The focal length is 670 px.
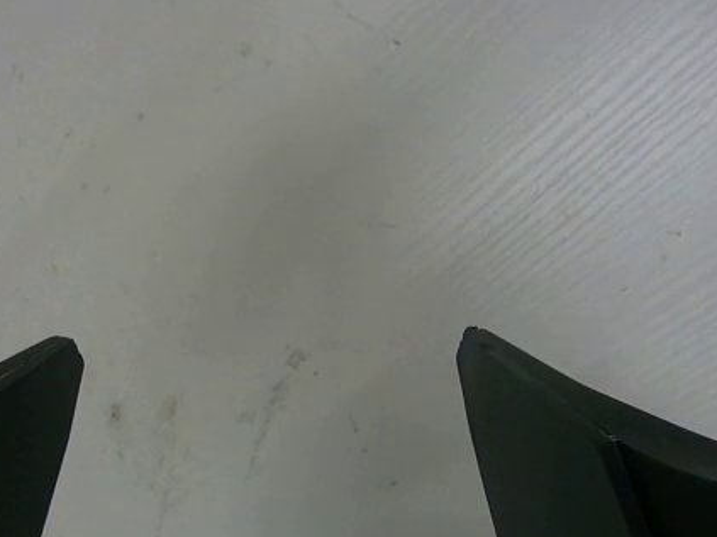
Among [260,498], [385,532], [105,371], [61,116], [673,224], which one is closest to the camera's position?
[673,224]

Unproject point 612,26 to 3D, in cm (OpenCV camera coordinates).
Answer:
(8.1, -7.8, 22.2)

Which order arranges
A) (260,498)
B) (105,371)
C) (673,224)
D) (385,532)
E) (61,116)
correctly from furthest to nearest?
(61,116)
(105,371)
(260,498)
(385,532)
(673,224)

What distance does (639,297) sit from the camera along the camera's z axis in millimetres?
215

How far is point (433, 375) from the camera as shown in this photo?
238 millimetres

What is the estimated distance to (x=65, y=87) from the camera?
31.7cm

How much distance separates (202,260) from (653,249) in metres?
0.169

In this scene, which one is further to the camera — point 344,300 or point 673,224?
point 344,300

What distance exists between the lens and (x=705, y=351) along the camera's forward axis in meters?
0.207

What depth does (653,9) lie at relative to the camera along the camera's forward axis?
0.218 m

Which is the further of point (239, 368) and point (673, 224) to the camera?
point (239, 368)

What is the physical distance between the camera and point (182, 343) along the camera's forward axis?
0.920 feet

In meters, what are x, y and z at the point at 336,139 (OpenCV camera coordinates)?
(-0.009, -0.050, 0.258)

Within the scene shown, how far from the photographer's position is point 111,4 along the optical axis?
0.309 metres

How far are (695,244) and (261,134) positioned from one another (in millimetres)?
160

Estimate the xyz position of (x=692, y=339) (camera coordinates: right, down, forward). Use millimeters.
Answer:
(99, 21, 209)

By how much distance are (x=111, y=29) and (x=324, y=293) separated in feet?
0.560

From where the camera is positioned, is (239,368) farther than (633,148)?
Yes

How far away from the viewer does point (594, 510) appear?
0.277 feet

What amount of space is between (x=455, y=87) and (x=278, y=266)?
9.5cm

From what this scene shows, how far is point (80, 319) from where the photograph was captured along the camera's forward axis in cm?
30.5

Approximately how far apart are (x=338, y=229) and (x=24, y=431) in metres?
0.157

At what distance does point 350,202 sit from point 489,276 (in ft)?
0.194
